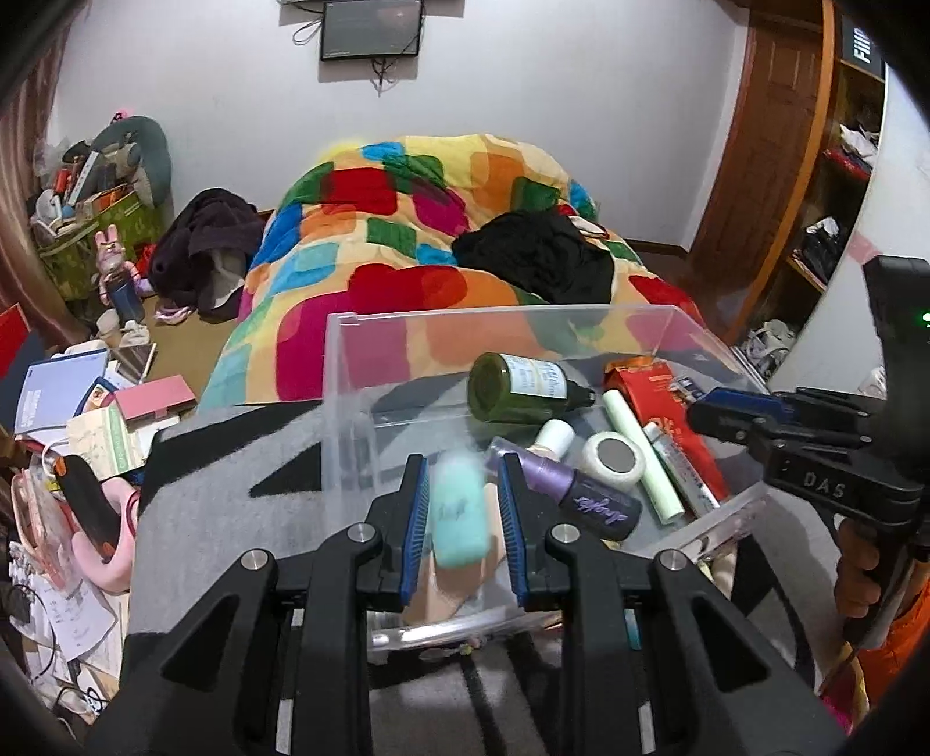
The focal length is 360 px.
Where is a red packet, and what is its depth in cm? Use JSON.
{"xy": [663, 396], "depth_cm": 24.0}
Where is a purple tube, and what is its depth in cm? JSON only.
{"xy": [587, 495], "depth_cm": 16.3}
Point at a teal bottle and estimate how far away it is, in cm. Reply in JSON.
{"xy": [460, 518], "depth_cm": 10.5}
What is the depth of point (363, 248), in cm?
55.0
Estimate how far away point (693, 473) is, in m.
0.189
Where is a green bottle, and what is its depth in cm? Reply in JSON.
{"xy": [523, 387], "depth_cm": 19.7}
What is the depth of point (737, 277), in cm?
165.0
